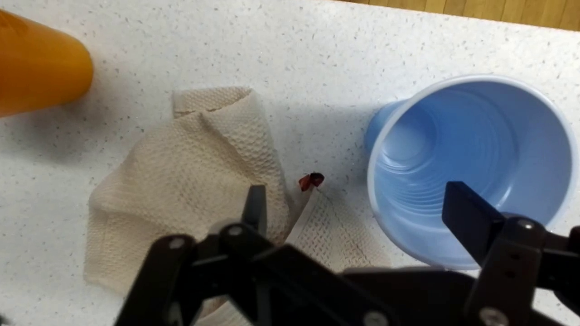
**Between the spot at (92, 171) and the spot at (490, 185), which is further from where the shot was taken?**
the spot at (92, 171)

**From the camera, how far is the spot at (152, 257)? A rough figure will do.**
4 inches

**Estimate the camera's range to the spot at (264, 118). A rough figure will do.**
10 inches

**How far away from the viewer does the spot at (301, 201) sit? A rough figure will do.**
11 inches

